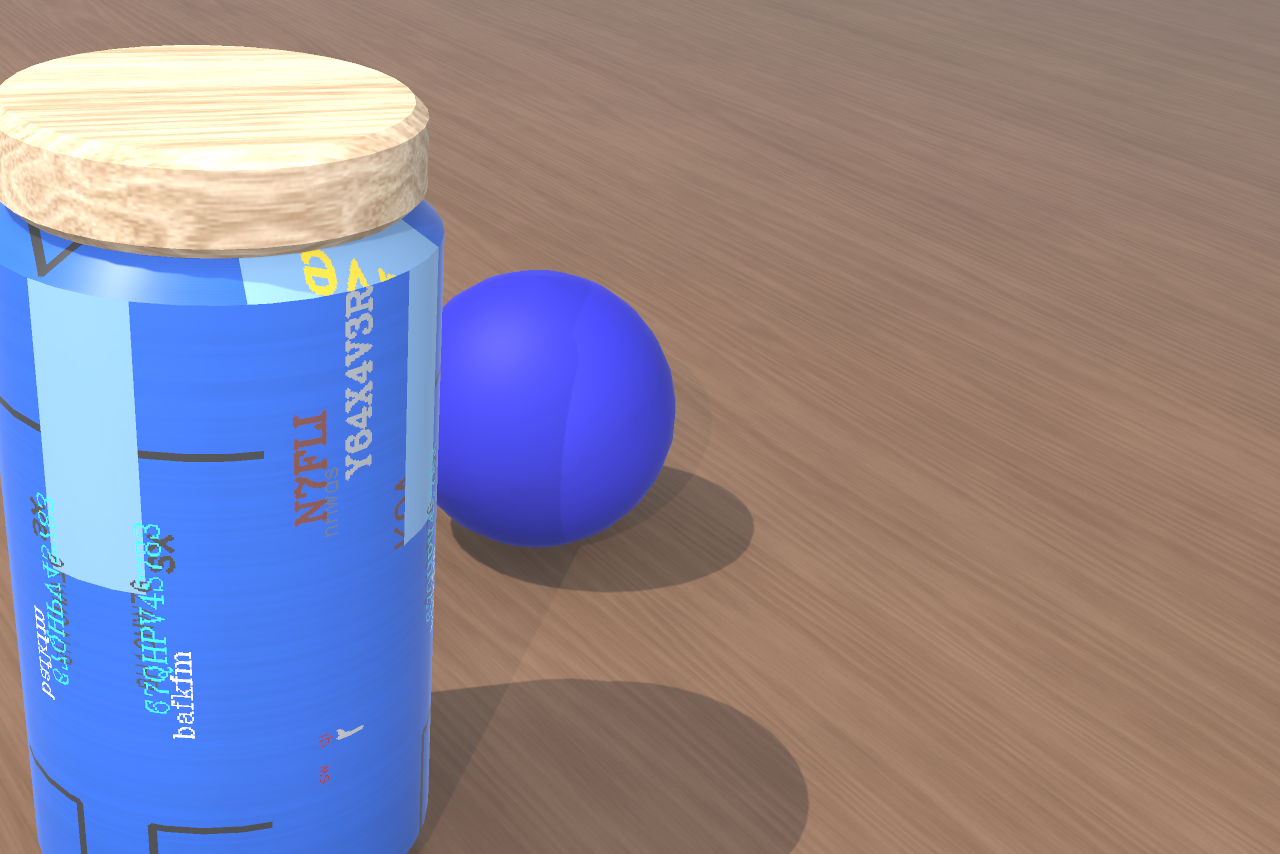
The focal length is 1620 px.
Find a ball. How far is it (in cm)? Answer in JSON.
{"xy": [548, 408], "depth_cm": 35.9}
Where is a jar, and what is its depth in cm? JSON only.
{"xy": [220, 448], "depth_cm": 22.8}
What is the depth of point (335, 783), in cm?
26.2
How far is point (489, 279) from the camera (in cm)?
38.4
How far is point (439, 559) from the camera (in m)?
0.390
